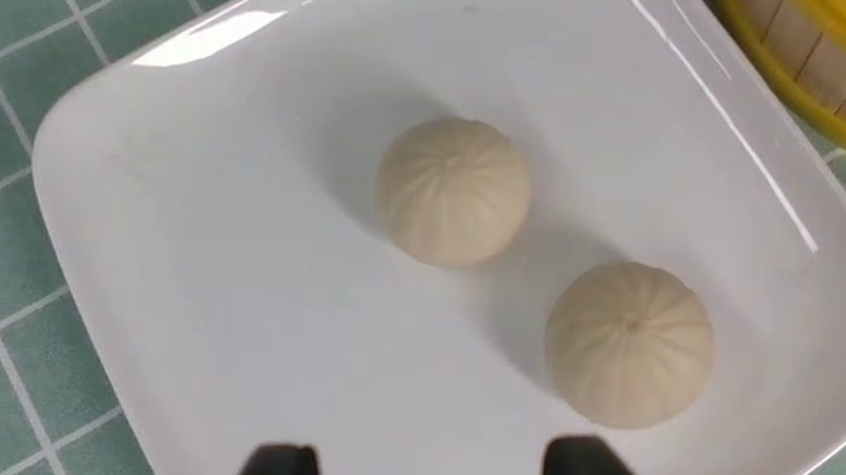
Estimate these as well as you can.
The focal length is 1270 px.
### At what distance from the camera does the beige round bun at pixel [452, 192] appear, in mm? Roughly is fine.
414

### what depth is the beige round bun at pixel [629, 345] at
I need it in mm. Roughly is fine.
387

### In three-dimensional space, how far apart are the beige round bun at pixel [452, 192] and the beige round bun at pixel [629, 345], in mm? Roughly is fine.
76

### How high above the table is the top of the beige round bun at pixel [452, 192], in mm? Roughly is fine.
42

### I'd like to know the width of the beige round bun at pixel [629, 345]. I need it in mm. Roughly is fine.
52

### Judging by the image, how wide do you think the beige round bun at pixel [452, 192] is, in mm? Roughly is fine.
51

